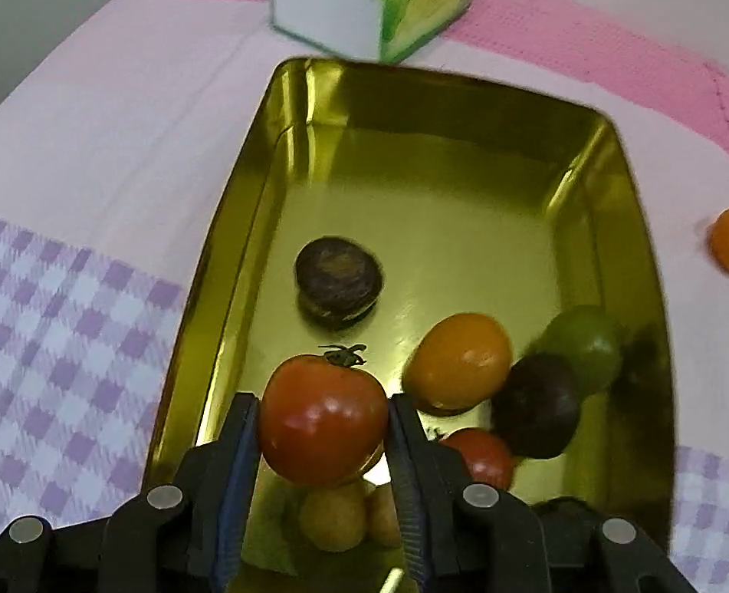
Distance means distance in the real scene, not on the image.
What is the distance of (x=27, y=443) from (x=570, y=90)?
15.24 inches

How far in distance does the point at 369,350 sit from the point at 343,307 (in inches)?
0.97

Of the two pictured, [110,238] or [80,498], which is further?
[110,238]

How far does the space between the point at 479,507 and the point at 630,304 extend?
151mm

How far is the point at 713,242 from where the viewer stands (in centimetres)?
23.4

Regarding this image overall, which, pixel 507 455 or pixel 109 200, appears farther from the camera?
pixel 109 200

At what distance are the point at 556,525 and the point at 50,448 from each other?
0.19 metres

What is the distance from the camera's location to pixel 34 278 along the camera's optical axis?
7.78 inches

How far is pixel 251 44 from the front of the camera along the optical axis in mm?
288

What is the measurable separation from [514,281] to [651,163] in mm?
155

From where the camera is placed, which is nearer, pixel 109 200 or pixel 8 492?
pixel 8 492

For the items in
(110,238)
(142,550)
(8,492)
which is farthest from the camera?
(110,238)

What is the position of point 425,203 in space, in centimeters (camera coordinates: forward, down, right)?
(23.1, -4.6, 3.0)

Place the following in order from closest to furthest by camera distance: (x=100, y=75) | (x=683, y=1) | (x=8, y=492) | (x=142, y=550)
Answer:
(x=142, y=550)
(x=8, y=492)
(x=100, y=75)
(x=683, y=1)

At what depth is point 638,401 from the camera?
0.17 m

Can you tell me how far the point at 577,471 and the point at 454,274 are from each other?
10.5 centimetres

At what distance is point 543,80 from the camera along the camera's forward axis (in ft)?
0.97

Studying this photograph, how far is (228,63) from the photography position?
10.90 inches

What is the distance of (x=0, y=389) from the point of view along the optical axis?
17.1 cm

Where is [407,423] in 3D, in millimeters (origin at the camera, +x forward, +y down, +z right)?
(103, 28, 10)

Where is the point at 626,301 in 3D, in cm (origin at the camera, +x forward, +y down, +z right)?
(19.0, 0.3, 11.8)

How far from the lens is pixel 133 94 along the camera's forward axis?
26.0 cm

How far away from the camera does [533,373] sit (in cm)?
16.0
